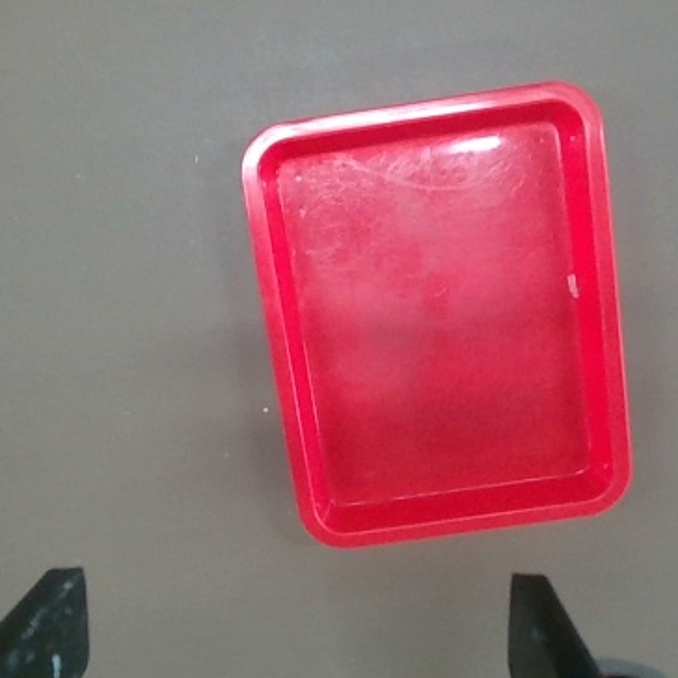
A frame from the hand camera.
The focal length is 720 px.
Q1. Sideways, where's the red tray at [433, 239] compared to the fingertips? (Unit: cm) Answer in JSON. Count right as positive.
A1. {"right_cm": 7.7}

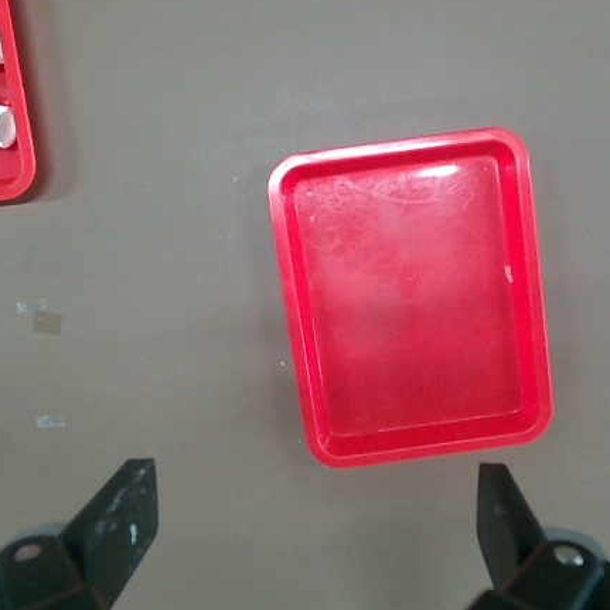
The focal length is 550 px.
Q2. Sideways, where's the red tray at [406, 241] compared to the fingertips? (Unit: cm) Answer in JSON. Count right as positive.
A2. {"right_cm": 6.6}

